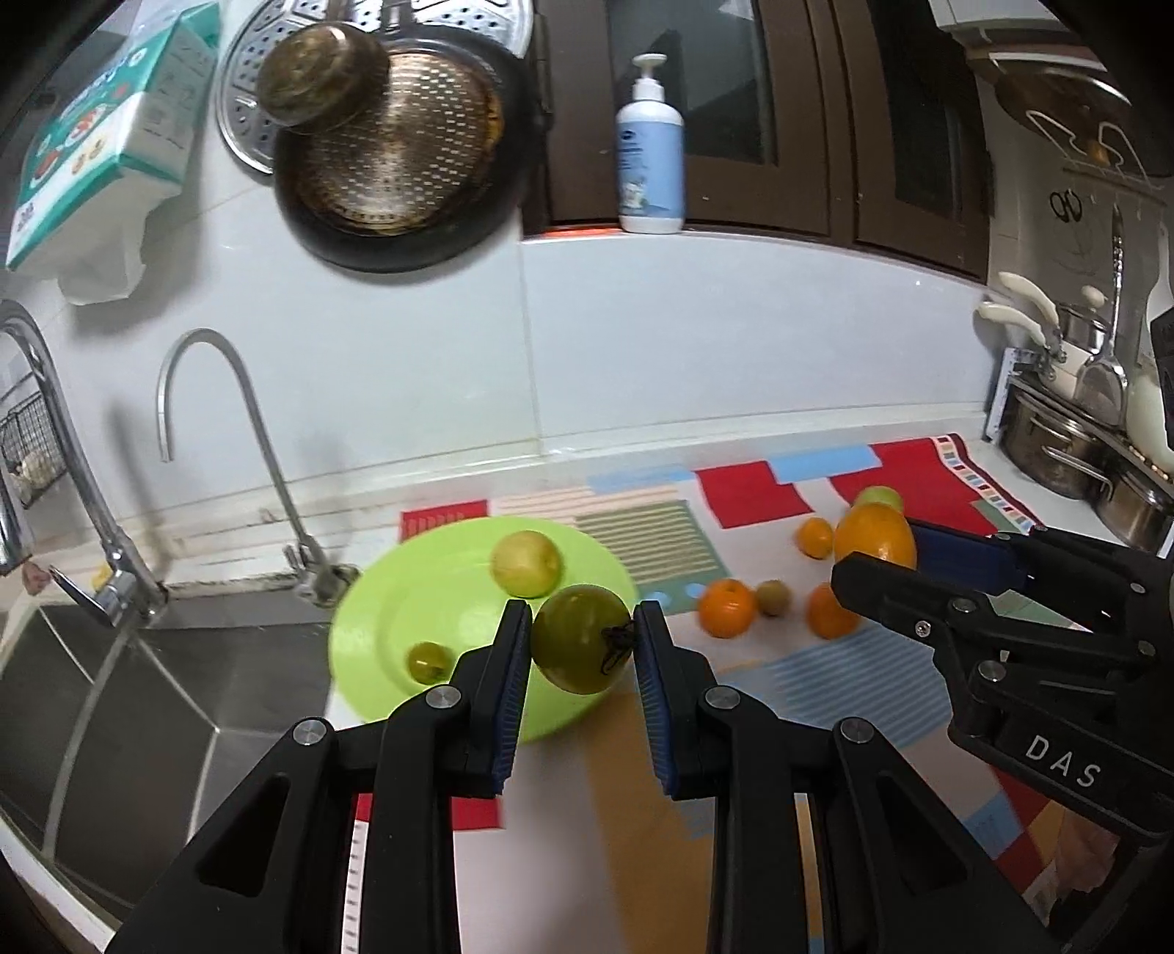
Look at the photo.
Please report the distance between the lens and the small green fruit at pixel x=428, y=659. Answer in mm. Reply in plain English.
Relative to the camera, the small green fruit at pixel x=428, y=659 sits at a depth of 254 millimeters.
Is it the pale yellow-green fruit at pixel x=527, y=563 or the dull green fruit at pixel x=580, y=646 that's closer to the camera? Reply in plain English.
Of the pale yellow-green fruit at pixel x=527, y=563 and the dull green fruit at pixel x=580, y=646, the one in front from the camera's view is the dull green fruit.
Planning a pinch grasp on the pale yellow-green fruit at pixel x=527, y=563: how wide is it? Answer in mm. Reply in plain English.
The width across the pale yellow-green fruit at pixel x=527, y=563 works out to 51 millimeters.
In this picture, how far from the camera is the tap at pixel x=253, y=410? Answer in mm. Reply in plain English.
The tap at pixel x=253, y=410 sits 266 millimeters from the camera.
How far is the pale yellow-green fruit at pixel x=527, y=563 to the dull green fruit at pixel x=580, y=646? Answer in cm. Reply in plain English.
A string stretched from the pale yellow-green fruit at pixel x=527, y=563 to the dull green fruit at pixel x=580, y=646 would measure 20.6 centimeters.
